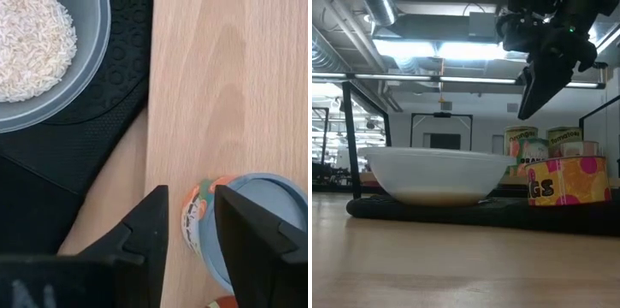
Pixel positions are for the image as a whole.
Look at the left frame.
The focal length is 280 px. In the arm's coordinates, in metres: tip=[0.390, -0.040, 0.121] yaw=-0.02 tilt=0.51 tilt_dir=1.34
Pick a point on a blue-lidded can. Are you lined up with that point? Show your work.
Blue-lidded can: pixel (275, 197)
Where the gripper would land: (166, 197)
Gap right in the image ~ 0.052 m
Gap up in the image ~ 0.000 m
Image right, in the arm's axes = (cos(yaw), sin(yaw)) = (cos(-0.02), sin(-0.02)) = (1.000, -0.020)
Image up, in the arm's axes = (-sin(yaw), cos(yaw)) = (0.020, 1.000)
Move = gap right * image right + gap up * image up = 0.052 * (1.000, -0.020) + 0.000 * (0.020, 1.000) = (0.052, -0.001) m
New position = tip + move = (0.390, -0.040) + (0.052, -0.001) = (0.442, -0.041) m
Length of the move = sqrt(0.052**2 + (-0.001)**2) = 0.052 m
Lined up (within 0.02 m)? 0.052 >= 0.02, so no
